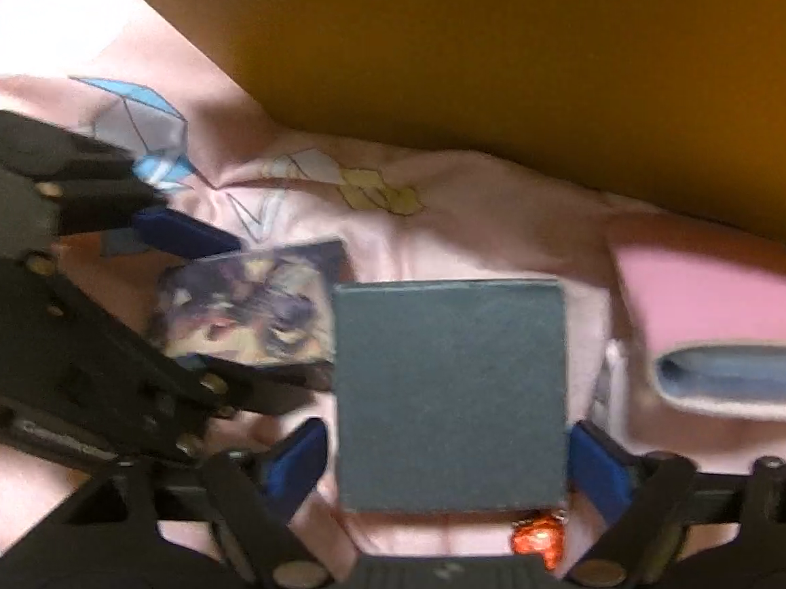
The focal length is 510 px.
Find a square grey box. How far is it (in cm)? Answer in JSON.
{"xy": [451, 393], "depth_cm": 12.9}
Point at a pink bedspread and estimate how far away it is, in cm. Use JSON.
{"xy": [458, 230], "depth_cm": 19.6}
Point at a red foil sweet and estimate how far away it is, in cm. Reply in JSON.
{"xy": [537, 537], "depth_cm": 16.1}
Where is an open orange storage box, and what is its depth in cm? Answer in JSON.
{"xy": [560, 88], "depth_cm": 13.8}
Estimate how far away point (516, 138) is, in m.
0.178
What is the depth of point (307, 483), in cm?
10.9
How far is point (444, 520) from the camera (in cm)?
16.9
